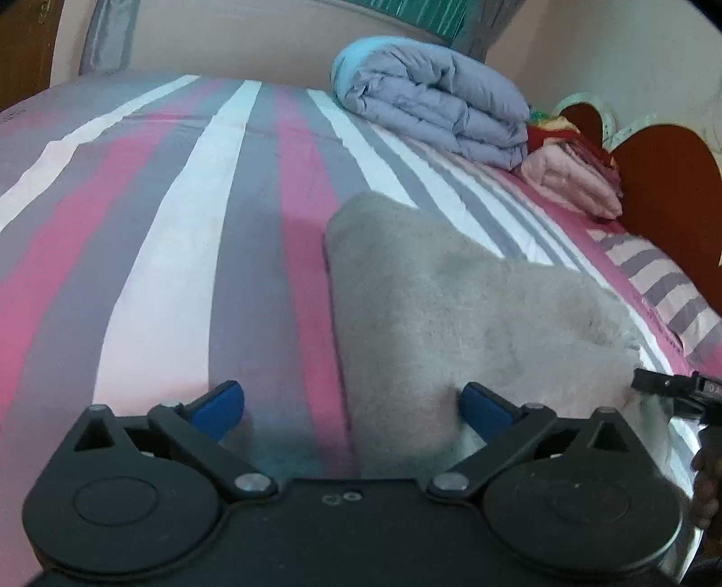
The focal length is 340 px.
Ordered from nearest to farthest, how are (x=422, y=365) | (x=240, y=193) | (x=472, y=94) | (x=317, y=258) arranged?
(x=422, y=365) < (x=317, y=258) < (x=240, y=193) < (x=472, y=94)

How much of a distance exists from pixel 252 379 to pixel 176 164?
0.255m

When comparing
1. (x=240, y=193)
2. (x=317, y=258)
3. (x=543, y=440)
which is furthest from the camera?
(x=240, y=193)

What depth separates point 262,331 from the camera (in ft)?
0.549

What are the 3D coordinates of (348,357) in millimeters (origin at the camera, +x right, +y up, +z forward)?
(-3, -24, 161)

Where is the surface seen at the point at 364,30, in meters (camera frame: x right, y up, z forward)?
(0.046, 1.305, 1.186)

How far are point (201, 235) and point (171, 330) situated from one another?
8.7 cm

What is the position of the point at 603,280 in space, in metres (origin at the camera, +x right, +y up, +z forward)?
(0.447, 0.050, 0.483)

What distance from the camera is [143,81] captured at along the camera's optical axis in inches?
23.04

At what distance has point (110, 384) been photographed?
115 mm

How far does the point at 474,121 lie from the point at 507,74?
1.250 m

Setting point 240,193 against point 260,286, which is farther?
point 240,193

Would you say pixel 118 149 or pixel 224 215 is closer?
pixel 224 215

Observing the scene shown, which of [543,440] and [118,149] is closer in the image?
[543,440]

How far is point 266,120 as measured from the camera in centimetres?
46.5

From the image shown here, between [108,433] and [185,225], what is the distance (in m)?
0.179

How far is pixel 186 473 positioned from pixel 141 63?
5.499 ft

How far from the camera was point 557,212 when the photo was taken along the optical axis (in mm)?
751

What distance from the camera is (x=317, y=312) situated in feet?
0.626

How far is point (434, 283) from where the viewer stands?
17.3 cm

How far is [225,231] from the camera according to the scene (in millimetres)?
220

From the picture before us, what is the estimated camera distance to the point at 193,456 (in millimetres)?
67

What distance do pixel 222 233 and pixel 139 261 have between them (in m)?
0.063
